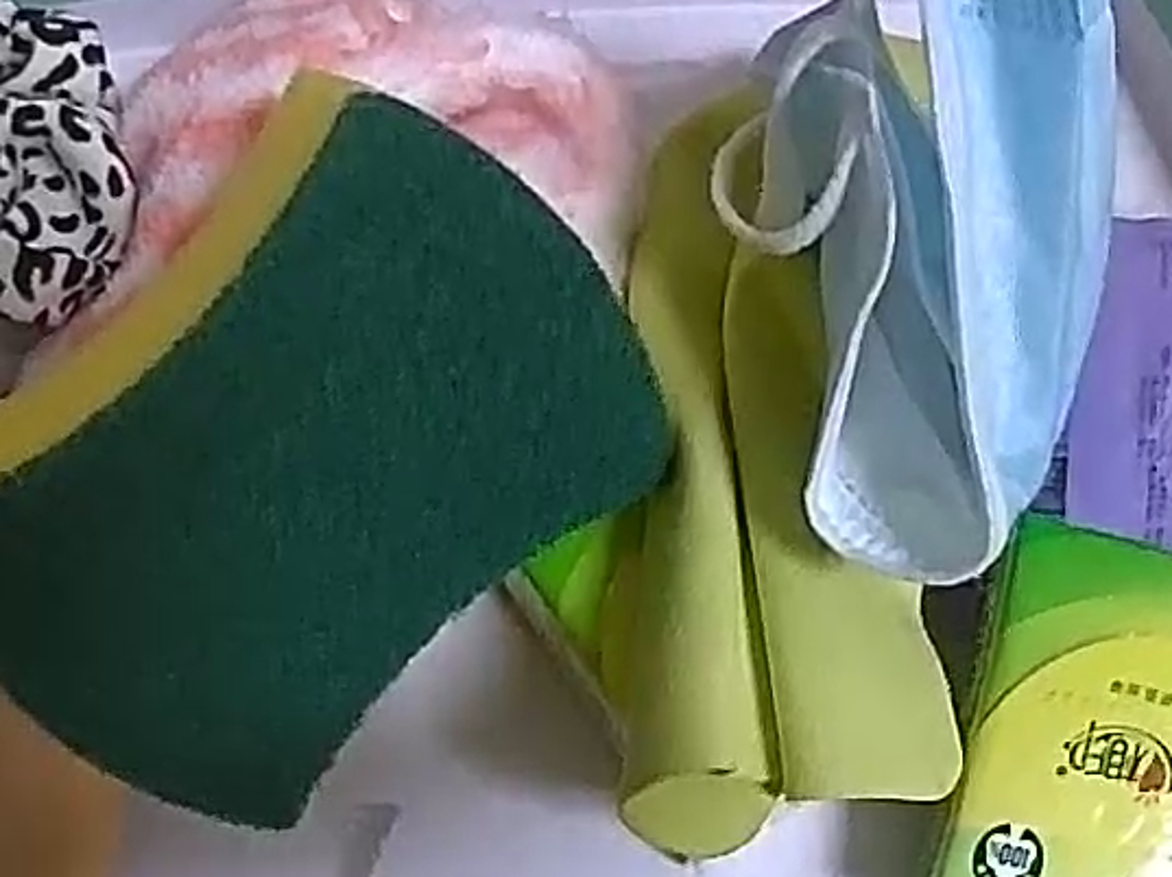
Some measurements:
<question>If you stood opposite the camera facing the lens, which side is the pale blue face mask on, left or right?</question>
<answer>left</answer>
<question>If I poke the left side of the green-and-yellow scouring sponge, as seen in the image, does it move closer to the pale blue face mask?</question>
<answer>yes</answer>
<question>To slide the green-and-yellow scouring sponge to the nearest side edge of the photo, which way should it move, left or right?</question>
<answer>left</answer>
